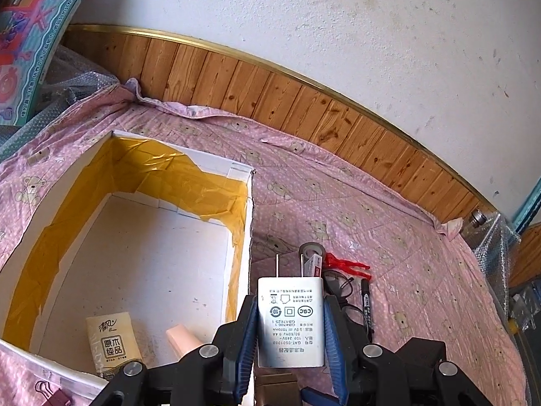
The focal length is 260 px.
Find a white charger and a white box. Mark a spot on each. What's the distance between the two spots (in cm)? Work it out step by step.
White charger: at (290, 332), depth ≈ 10.7 cm
White box: at (140, 256), depth ≈ 30.8 cm
Gap across the image ≈ 20.6 cm
Depth gap = 30.8 − 10.7 = 20.1 cm
Distance = √(gap across the image² + depth gap²) = √(20.6² + 20.1²) = 28.8 cm
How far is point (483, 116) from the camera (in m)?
0.61
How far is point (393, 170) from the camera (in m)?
0.78
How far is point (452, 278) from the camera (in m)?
0.68
